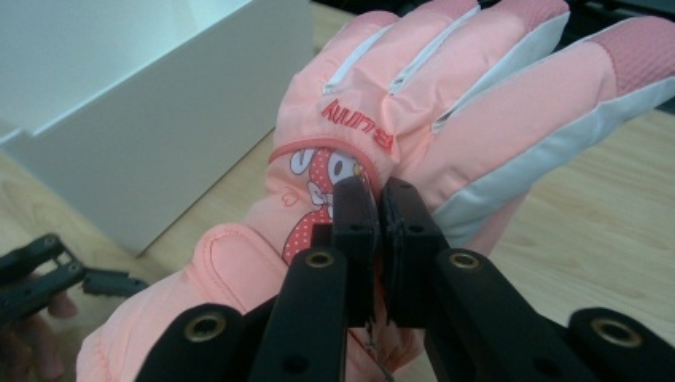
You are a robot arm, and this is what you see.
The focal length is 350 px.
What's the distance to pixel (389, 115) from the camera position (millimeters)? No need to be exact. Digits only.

134

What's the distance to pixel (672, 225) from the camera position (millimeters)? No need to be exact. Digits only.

312

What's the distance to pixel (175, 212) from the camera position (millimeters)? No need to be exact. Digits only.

321

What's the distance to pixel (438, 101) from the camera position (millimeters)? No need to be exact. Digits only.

134

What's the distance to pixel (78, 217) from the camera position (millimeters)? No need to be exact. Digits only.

332

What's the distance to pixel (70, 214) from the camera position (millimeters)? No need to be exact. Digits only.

335

